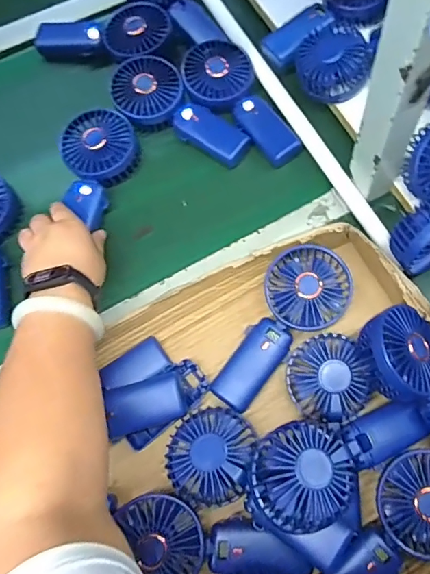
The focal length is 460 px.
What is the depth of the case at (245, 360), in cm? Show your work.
Edge pixels: (280, 323), (224, 403)
Actual size ≈ 9.9 cm
Size in the image = √((280 - 224)² + (403 - 323)²) = 98 px
Depth = focal length × actual size / size in the image = 460 × 9.9 / 98 = 46.5 cm
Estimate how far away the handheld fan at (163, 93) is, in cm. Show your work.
Edge pixels: (115, 70), (244, 150)
Actual size ≈ 18.8 cm
Size in the image = √((244 - 115)² + (150 - 70)²) = 152 px
Depth = focal length × actual size / size in the image = 460 × 18.8 / 152 = 56.9 cm
